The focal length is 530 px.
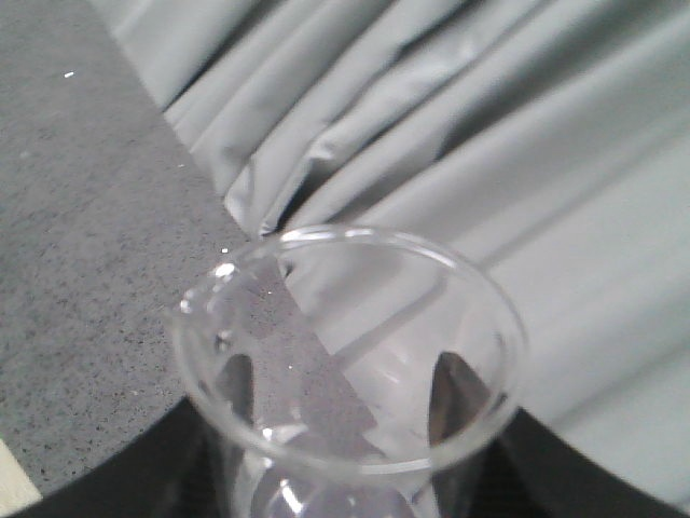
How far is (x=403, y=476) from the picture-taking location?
0.257 ft

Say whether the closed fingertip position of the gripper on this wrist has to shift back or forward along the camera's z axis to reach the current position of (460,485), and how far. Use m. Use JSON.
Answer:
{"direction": "back", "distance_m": 0.028}

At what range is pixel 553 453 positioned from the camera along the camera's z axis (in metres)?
0.076

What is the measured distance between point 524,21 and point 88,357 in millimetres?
417

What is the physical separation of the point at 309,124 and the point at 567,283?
0.286 metres

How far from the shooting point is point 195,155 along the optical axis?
0.583 meters

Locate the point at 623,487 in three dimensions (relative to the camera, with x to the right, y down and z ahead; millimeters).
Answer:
(34, 30, 66)

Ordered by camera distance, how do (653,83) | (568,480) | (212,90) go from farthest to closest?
(212,90) → (653,83) → (568,480)

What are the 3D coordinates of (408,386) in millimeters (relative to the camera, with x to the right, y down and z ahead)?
(16, 37, 142)

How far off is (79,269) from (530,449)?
1.278 feet

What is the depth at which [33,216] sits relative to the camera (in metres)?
0.389

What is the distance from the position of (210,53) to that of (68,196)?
236mm

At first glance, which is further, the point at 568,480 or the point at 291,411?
the point at 291,411

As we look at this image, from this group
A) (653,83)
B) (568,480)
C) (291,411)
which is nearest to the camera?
(568,480)

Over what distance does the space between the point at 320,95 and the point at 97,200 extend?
22.0cm

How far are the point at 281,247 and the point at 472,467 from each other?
6.9cm

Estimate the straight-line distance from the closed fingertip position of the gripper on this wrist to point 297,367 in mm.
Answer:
59

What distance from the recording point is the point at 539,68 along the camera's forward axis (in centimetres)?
44.4

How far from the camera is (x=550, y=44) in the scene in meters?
0.431

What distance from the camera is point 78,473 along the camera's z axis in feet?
1.015

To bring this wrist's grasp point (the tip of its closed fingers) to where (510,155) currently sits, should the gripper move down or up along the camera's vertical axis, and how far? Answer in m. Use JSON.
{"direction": "up", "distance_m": 0.112}

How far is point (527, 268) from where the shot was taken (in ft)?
1.690

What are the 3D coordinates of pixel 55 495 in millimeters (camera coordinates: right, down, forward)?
(-36, 30, 65)

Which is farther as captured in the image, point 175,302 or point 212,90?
point 212,90

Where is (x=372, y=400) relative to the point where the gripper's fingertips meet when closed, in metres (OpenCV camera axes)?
(0.005, 0.007, 0.018)

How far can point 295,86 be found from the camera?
530mm

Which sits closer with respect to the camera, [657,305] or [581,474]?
[581,474]
